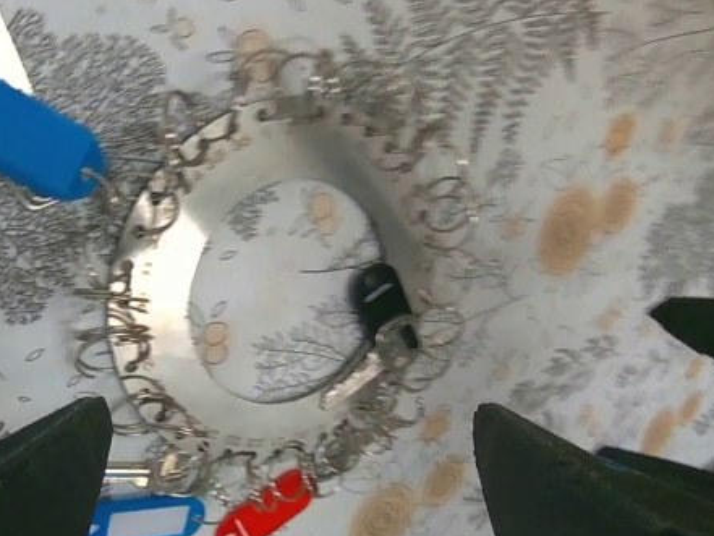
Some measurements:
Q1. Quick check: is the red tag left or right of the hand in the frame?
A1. left

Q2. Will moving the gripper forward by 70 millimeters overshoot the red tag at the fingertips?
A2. yes

